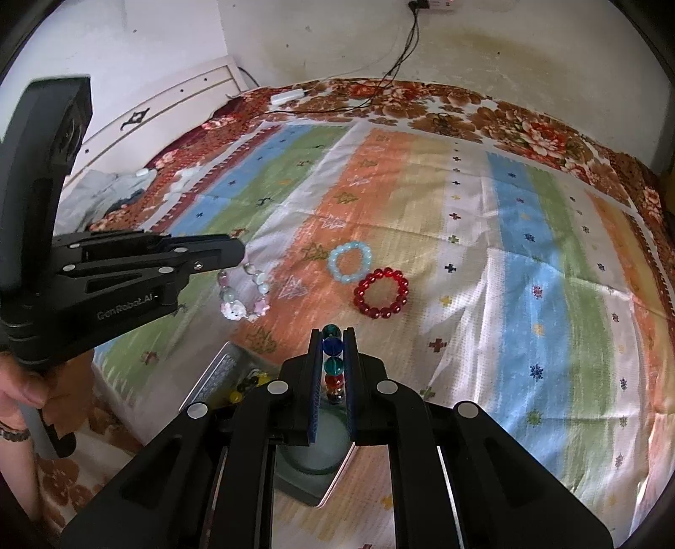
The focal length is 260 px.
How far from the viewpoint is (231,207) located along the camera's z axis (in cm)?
45.7

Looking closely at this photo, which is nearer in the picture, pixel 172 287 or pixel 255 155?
pixel 172 287

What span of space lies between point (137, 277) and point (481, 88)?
3.577ft

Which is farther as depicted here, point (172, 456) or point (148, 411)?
point (148, 411)

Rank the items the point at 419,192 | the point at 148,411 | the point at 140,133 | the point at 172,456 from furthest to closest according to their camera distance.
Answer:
the point at 140,133 → the point at 419,192 → the point at 148,411 → the point at 172,456

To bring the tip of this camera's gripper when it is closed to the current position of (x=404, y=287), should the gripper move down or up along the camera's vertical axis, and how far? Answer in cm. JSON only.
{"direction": "up", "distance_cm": 2.3}

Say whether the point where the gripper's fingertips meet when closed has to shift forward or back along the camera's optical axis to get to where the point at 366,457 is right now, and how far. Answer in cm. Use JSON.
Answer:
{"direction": "forward", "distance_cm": 6.4}

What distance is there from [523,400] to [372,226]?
12.54 inches

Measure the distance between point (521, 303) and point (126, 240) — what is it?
408 millimetres

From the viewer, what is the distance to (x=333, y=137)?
0.618m

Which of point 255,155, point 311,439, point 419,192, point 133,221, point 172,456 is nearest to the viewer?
point 172,456

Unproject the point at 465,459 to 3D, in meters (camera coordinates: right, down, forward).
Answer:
(0.033, 0.046, 0.048)

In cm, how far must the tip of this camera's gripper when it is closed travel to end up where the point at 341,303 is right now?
18.3

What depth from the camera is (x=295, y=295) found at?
0.323 metres

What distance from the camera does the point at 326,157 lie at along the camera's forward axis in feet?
1.798

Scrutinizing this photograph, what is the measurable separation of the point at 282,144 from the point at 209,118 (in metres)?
0.571

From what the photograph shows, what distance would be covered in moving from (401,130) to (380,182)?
29.3 centimetres

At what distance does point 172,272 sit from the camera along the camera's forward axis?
92 mm

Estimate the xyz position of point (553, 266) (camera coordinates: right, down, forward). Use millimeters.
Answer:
(341, -16, 303)

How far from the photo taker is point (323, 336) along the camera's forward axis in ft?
0.394

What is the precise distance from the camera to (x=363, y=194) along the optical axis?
44.7cm

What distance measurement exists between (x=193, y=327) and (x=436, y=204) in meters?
0.420

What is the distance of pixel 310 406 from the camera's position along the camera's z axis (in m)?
0.073

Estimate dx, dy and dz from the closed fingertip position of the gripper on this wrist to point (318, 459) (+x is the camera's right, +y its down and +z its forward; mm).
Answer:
(-18, 133, 68)

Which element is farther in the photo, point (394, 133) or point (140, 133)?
point (140, 133)

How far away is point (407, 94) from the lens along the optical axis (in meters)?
0.750

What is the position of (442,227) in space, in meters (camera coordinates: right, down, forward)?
(0.163, -0.076, 0.374)
